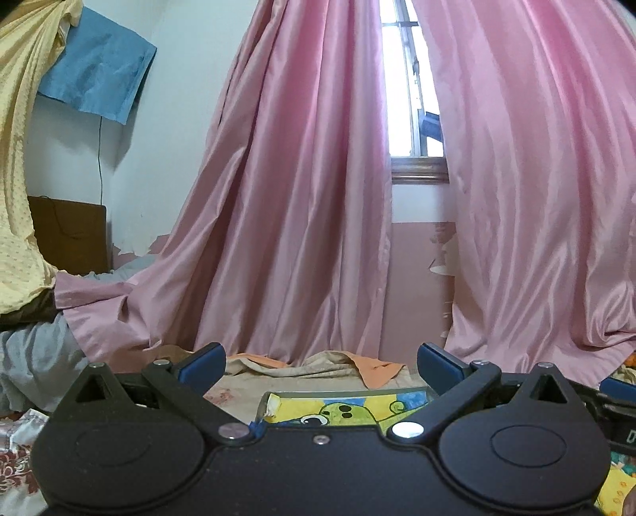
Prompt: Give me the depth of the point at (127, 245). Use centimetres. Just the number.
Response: 118.7

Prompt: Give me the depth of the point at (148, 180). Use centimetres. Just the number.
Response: 115.7

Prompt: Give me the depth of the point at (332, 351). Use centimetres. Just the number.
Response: 76.0

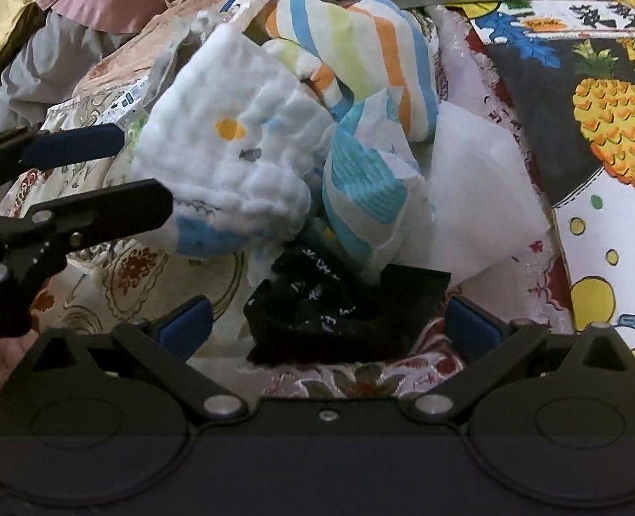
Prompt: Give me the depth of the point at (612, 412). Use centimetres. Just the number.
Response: 4.7

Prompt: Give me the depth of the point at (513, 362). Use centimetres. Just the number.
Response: 7.1

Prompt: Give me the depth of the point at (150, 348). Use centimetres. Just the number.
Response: 7.8

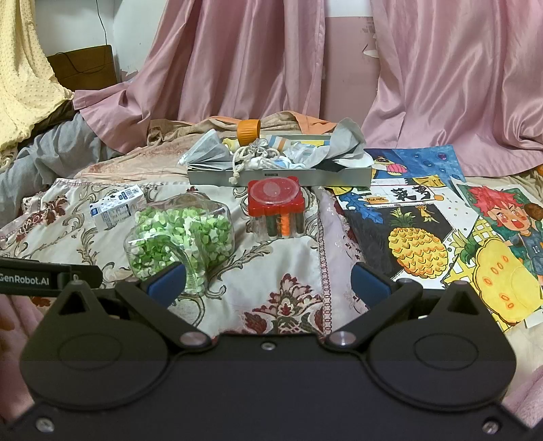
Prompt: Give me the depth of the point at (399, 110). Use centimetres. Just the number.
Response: 64.0

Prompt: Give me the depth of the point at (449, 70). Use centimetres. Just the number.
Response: 52.6

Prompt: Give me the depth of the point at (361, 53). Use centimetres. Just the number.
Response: 70.3

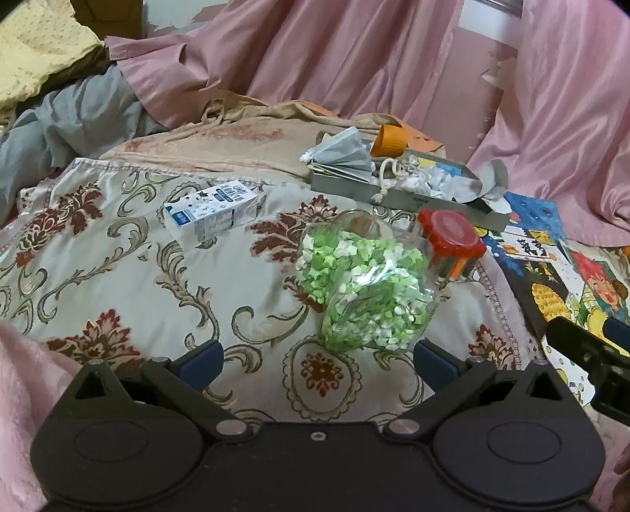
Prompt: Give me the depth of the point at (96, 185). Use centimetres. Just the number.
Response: 35.9

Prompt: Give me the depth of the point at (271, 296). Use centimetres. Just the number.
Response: 29.1

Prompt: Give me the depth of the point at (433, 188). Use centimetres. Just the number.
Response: 46.0

